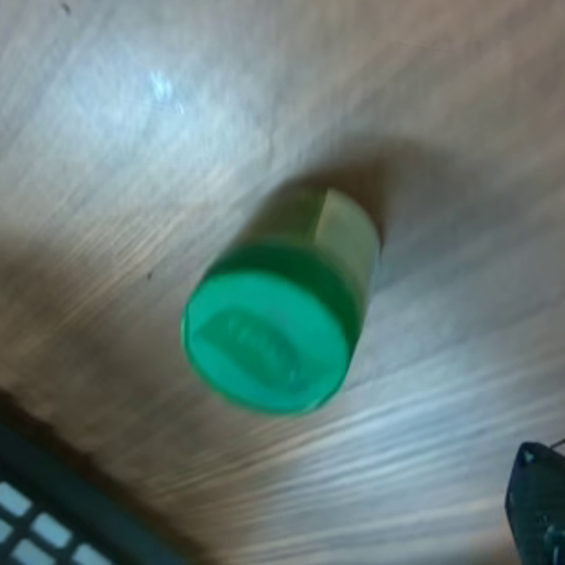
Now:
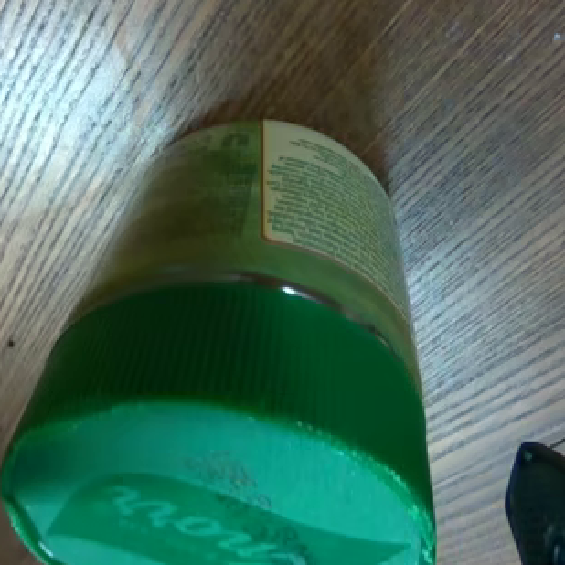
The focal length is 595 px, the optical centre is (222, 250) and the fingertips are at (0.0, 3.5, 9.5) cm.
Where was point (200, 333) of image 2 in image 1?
[284, 263]
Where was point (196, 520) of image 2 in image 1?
[257, 340]
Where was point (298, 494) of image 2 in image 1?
[305, 334]
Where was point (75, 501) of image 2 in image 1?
[213, 318]
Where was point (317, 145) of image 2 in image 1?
[350, 206]
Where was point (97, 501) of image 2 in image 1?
[222, 320]
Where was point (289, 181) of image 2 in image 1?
[332, 219]
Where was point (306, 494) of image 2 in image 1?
[308, 334]
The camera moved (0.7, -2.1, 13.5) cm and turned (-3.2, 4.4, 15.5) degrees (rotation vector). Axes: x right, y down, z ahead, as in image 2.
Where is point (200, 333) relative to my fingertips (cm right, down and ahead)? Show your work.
In image 1: (284, 263)
Lens distortion: small
With the camera's turn undone = (284, 263) rotated by (3.2, -4.4, -15.5) degrees = (235, 219)
Disparity in y = 219 - 333 = -114 px
Pixels from centre = 219 - 250 = -31 px
Depth = (focal length * move down - pixels from centre * move ahead) / disparity = (595 * (-2.1) - (-31) * 13.5) / (-114) = (-1249.5 - (-418.5)) / (-114) = -831 / (-114) = 7.3 cm
Right of the camera = (x - centre x) * depth / focal length = (200 - 222) * 7.3 / 595 = -0.3 cm
Down from the camera = (y - centre y) * depth / focal length = (333 - 250) * 7.3 / 595 = 1.0 cm
Offset = (right, down, depth) - fingertips = (-0.3, 1.0, 7.3) - (0.0, 3.5, 9.5) = (-0.3, -2.5, -2.2) cm
If I closed now, would that point be between the fingertips? no
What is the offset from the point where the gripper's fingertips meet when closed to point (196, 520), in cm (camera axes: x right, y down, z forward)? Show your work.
In image 1: (257, 340)
Lens distortion: small
With the camera's turn undone = (257, 340) rotated by (3.2, -4.4, -15.5) degrees = (230, 300)
Disparity in y = 300 - 520 = -220 px
Pixels from centre = 300 - 250 = 50 px
Depth = (focal length * move down - pixels from centre * move ahead) / disparity = (595 * (-2.1) - 50 * 13.5) / (-220) = (-1249.5 - 675) / (-220) = -1924.5 / (-220) = 8.7 cm
Right of the camera = (x - centre x) * depth / focal length = (196 - 222) * 8.7 / 595 = -0.4 cm
Down from the camera = (y - centre y) * depth / focal length = (520 - 250) * 8.7 / 595 = 3.9 cm
Offset = (right, down, depth) - fingertips = (-0.4, 3.9, 8.7) - (0.0, 3.5, 9.5) = (-0.4, 0.4, -0.8) cm
If I closed now, would that point be between the fingertips? yes
